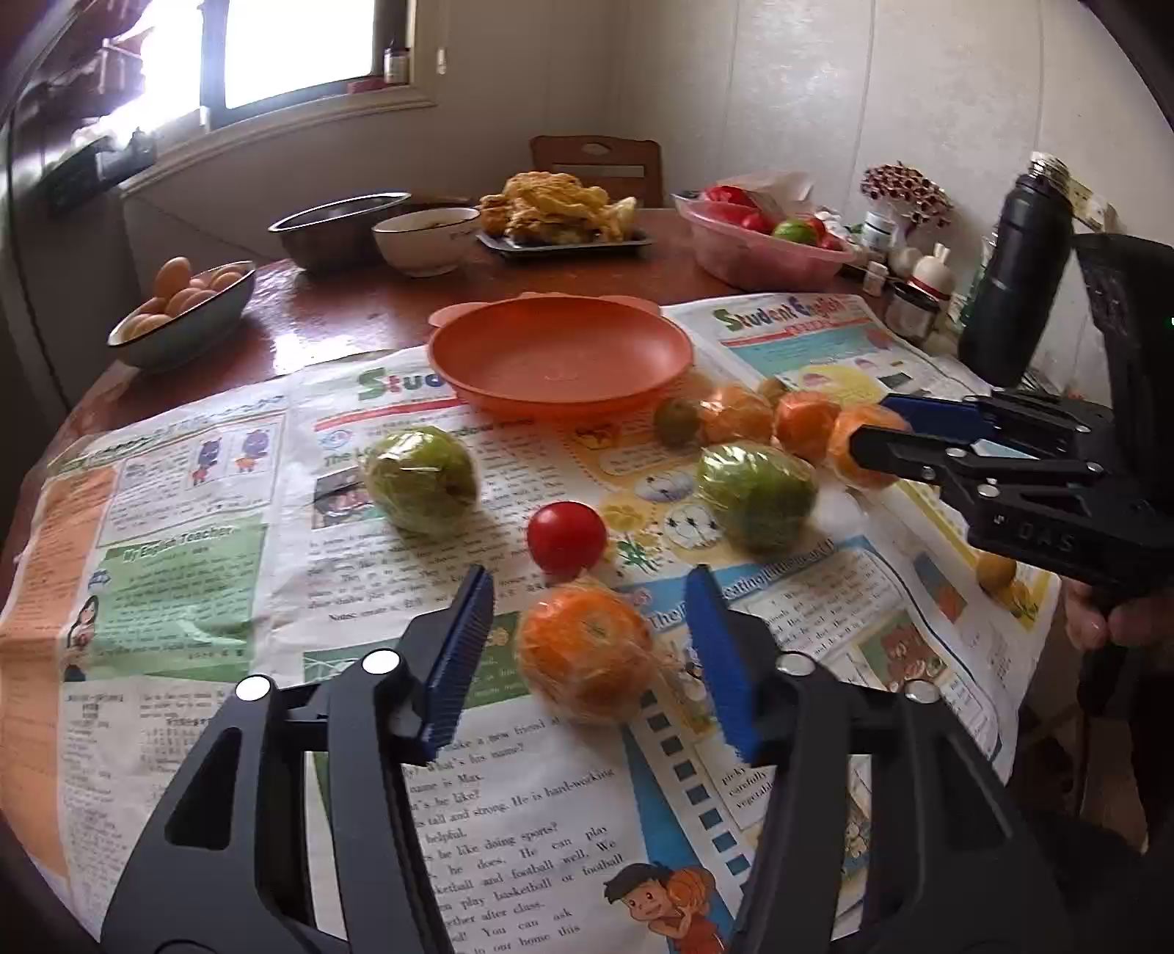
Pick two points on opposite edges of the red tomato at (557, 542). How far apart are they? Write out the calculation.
Real span ≈ 3.0 cm
Edge pixels: (530, 556), (603, 520)
Apparent span = √((603 - 530)² + (556 - 520)²) = 81 px
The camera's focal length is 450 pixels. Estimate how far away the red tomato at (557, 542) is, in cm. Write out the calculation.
Depth = focal length · real span / apparent span = 450 · 3.0 / 81 = 16.7 cm
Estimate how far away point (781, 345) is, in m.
0.34
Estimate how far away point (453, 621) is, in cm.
8.9
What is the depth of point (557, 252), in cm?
46.4
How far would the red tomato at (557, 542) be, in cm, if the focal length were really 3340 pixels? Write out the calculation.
Depth = focal length · real span / apparent span = 3340 · 3.0 / 81 = 123.7 cm
